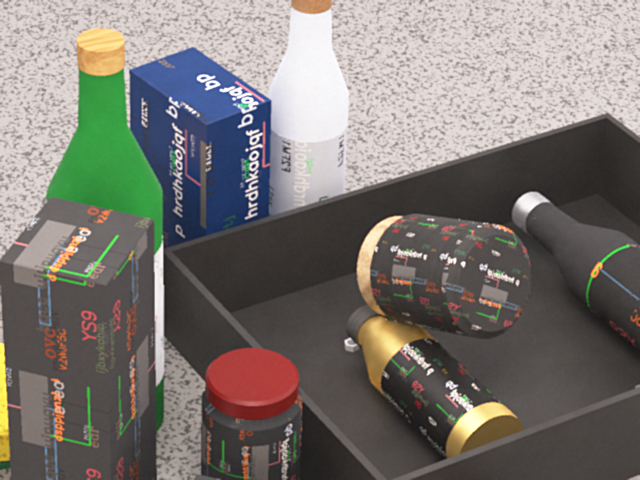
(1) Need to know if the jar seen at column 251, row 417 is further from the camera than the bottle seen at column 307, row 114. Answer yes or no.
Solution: No
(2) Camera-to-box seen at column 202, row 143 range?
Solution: About 1.66 meters from the camera.
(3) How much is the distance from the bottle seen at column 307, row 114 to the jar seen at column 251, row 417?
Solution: ~0.31 meters
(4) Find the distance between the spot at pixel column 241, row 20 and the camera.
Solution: It's about 2.11 meters away.
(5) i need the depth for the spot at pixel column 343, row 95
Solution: Estimated at 1.72 meters.
